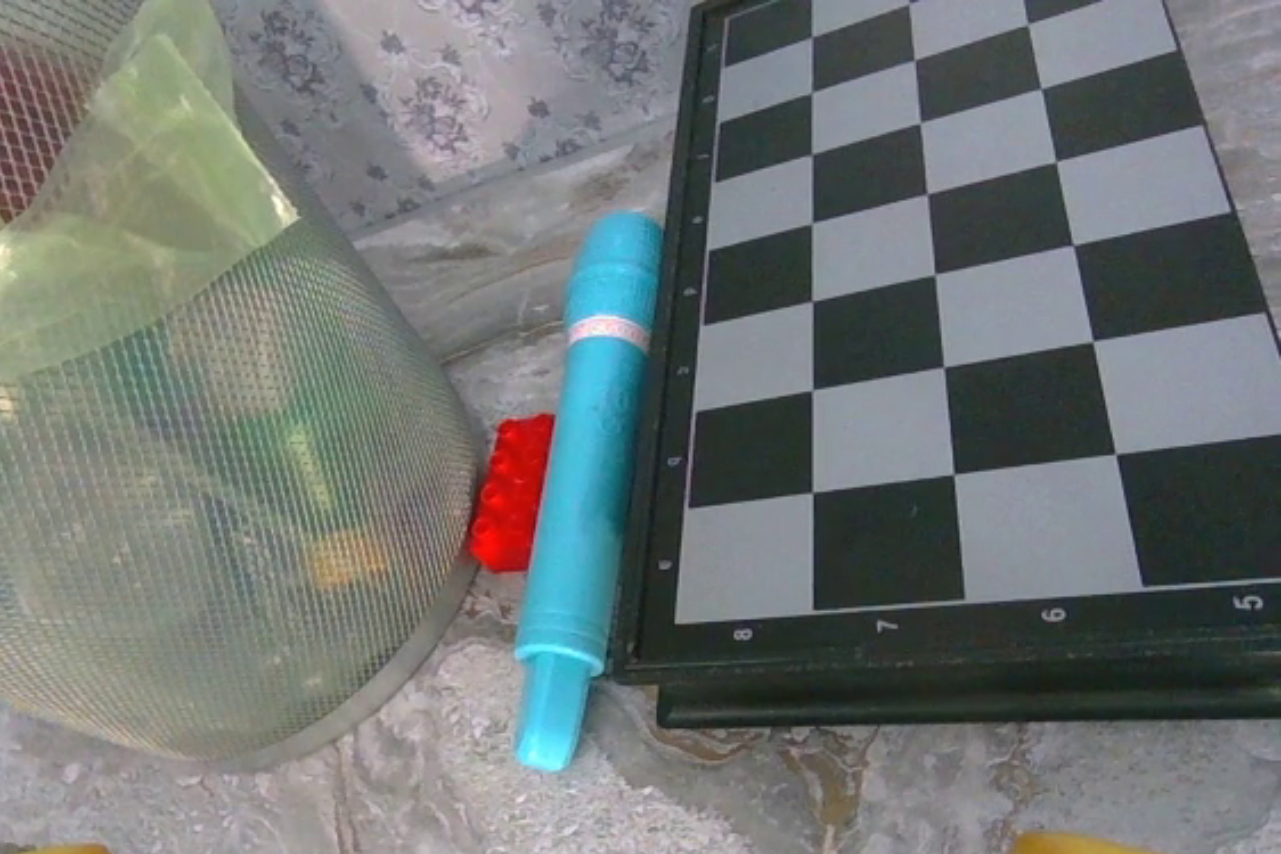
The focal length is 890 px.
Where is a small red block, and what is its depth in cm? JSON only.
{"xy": [509, 488], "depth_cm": 35.8}
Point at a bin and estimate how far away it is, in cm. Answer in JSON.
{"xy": [99, 524], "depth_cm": 24.7}
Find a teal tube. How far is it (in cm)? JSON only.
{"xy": [586, 479], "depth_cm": 32.4}
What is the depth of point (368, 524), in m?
0.315
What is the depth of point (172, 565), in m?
0.268
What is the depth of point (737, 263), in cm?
33.3
